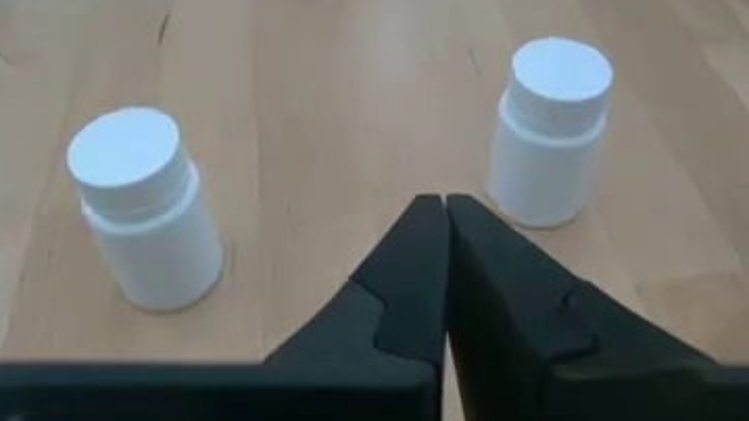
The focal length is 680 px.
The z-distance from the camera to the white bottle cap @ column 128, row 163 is 21.3 cm.
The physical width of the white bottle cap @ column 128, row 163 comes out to 3.3 cm.
